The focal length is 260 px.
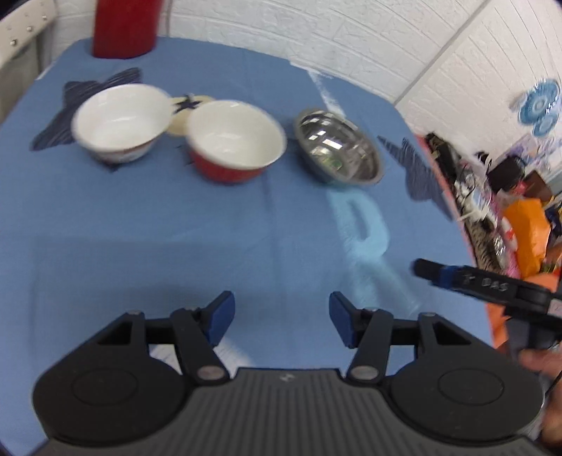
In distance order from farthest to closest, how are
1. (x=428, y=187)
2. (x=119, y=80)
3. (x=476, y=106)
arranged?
(x=476, y=106)
(x=428, y=187)
(x=119, y=80)

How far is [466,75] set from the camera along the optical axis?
580 mm

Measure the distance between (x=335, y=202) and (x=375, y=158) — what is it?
0.101 meters

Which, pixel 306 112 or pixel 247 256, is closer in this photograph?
pixel 247 256

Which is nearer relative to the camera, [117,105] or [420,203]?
[117,105]

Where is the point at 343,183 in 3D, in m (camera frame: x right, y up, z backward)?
(0.068, 0.064, -0.327)

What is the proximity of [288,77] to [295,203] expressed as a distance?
328 millimetres

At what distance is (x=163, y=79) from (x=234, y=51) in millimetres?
209

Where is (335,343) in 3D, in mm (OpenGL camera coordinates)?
(47, -116, -255)

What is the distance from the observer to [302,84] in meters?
0.484

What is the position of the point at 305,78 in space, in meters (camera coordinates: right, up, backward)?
(0.033, 0.341, -0.506)

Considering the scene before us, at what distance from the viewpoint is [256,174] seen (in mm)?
266

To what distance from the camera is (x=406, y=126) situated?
62.6 centimetres

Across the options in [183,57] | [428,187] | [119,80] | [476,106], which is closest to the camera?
[119,80]

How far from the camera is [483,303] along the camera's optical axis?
421 mm

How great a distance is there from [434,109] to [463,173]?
0.860 feet

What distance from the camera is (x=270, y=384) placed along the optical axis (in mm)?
55

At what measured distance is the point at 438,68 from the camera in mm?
567

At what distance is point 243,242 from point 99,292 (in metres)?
0.152

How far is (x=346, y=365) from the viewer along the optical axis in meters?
0.248

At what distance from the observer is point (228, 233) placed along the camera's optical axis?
26.3cm

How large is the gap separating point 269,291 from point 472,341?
0.204 m
